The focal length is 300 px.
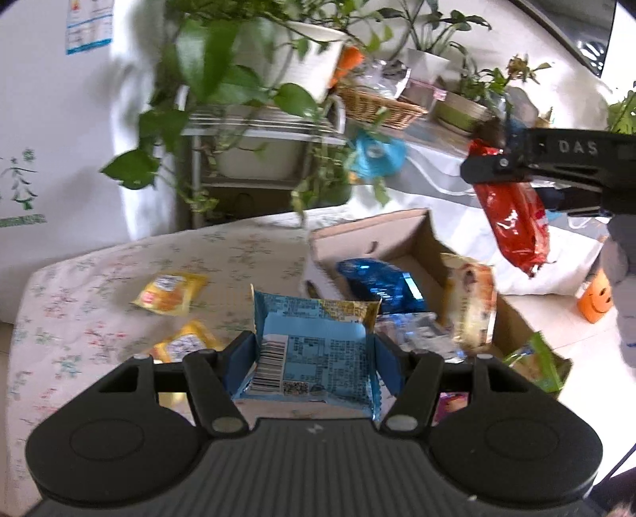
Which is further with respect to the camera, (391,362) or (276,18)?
(276,18)

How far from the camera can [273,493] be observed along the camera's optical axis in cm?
4.0

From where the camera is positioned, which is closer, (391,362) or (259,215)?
(391,362)

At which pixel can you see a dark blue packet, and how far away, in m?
[381, 284], 0.290 m

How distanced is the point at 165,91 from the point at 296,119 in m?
0.212

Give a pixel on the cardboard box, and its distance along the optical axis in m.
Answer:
[417, 239], 0.415 m

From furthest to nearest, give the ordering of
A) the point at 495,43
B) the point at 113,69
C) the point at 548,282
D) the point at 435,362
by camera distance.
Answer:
the point at 548,282 → the point at 495,43 → the point at 113,69 → the point at 435,362

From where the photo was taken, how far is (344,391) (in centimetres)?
12.2

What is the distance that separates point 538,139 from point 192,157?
605 mm

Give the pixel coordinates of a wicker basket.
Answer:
[377, 105]

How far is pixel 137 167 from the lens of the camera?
0.266 metres

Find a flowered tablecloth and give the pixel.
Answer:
(99, 298)

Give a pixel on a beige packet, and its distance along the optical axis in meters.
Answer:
(471, 306), 0.289 meters

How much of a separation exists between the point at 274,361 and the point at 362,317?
0.050m

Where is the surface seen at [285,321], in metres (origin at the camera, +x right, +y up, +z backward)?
(-0.014, -0.025, -0.138)

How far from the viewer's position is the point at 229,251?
0.399 m

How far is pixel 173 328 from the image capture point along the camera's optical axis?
0.287m

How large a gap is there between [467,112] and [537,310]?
0.761 meters

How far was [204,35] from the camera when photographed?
0.658 ft

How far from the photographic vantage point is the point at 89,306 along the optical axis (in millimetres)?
280

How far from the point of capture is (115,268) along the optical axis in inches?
13.19

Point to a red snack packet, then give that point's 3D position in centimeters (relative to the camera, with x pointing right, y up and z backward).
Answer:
(515, 222), at (13.2, 2.9, -16.1)

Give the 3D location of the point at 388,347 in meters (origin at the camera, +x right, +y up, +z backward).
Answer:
(0.031, -0.034, -0.120)
